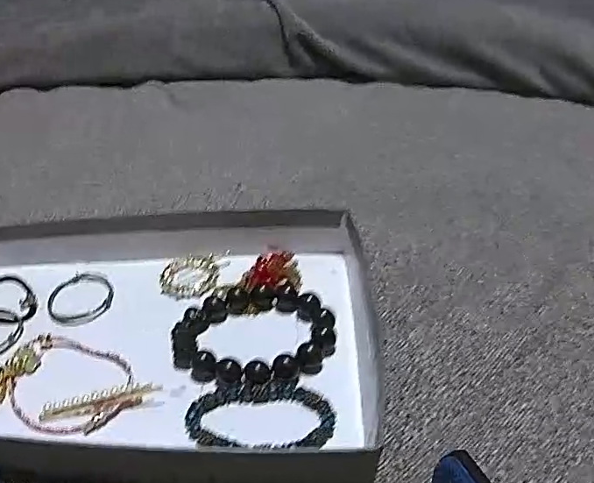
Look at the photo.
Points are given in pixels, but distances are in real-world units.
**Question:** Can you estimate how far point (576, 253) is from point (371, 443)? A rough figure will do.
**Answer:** 10 inches

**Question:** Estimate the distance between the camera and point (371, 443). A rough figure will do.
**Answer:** 9 inches

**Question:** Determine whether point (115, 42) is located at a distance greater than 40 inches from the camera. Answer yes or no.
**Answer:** No

